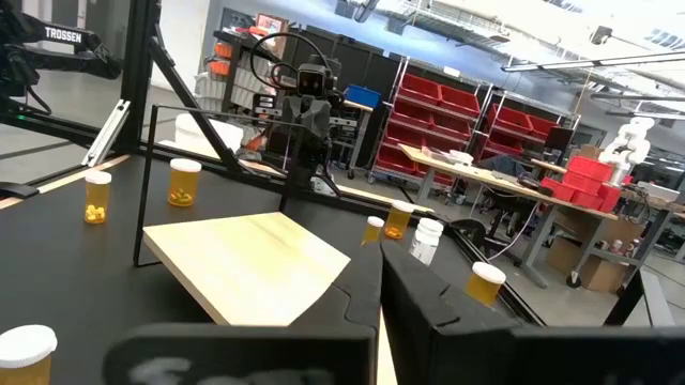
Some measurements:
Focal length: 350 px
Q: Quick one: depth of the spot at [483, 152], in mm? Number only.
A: 4809
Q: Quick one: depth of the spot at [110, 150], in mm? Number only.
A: 694
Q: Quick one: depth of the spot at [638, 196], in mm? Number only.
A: 2973
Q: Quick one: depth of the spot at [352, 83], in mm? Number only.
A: 4668
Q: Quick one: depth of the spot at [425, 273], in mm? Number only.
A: 80
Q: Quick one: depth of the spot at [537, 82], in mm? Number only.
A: 4815
